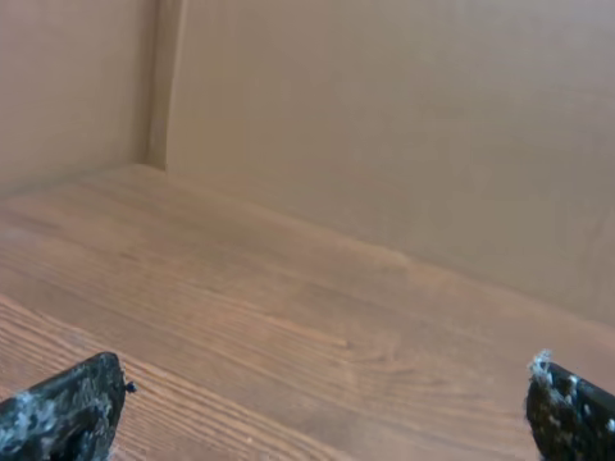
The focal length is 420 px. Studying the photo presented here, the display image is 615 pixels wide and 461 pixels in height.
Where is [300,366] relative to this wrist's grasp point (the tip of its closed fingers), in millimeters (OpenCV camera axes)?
(-11, 87, 275)

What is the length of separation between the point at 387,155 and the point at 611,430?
546 mm

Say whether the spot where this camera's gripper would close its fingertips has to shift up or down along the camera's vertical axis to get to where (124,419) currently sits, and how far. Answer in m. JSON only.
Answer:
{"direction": "down", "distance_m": 0.097}

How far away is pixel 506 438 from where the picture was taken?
33.6 cm

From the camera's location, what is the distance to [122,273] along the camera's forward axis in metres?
0.448

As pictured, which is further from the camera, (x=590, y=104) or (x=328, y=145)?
(x=328, y=145)

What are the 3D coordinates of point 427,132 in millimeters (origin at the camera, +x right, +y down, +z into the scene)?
(164, -134, 560)

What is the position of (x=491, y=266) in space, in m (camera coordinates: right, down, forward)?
(0.266, 0.053, 0.587)

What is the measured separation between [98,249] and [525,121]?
53.9 cm

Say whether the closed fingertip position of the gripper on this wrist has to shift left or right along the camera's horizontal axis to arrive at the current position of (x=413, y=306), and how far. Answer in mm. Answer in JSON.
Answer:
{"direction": "right", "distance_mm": 123}

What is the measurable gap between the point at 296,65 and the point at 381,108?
137 millimetres

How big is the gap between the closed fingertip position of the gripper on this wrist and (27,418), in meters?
0.056

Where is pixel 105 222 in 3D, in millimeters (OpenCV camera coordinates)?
(-255, -11, 541)

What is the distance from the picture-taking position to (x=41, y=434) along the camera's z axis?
0.071 meters

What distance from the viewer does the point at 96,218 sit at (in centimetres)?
54.4

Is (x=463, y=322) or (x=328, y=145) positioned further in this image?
(x=328, y=145)

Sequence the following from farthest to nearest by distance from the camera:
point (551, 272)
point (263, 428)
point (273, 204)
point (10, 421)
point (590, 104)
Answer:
point (273, 204)
point (551, 272)
point (590, 104)
point (263, 428)
point (10, 421)

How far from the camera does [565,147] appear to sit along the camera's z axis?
0.507 metres

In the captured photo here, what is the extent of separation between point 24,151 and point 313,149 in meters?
0.385

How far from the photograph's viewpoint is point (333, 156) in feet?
2.025

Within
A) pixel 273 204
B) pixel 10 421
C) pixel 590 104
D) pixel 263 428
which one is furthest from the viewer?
pixel 273 204

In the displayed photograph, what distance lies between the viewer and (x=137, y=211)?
1.919 feet

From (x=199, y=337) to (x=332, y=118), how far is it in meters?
0.364

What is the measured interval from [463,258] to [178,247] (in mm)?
393

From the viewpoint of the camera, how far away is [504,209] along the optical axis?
0.556 m

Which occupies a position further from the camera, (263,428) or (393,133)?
(393,133)

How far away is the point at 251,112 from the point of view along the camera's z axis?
2.108ft
